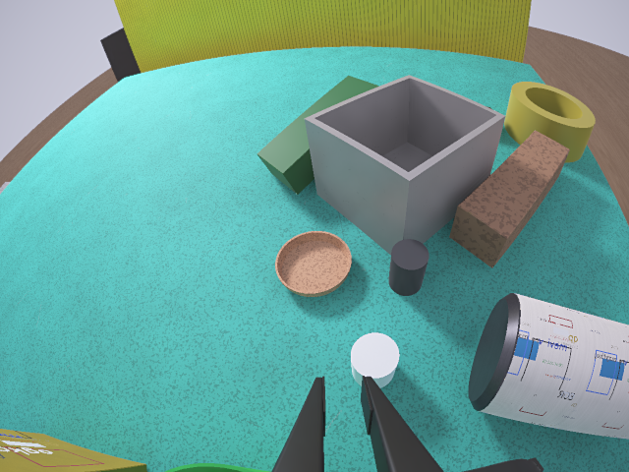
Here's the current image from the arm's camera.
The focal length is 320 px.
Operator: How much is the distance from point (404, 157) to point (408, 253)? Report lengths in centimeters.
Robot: roughly 14.0cm
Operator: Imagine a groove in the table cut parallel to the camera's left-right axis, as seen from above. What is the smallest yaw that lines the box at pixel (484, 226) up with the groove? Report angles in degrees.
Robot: roughly 39 degrees
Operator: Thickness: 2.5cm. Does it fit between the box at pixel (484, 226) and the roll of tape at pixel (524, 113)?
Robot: no
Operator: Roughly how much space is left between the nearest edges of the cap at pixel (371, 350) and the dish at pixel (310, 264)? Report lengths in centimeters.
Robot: roughly 4.6cm
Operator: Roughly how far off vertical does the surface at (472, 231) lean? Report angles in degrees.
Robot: roughly 0 degrees
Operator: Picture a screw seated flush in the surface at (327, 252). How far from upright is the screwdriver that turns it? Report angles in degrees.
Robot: roughly 0 degrees
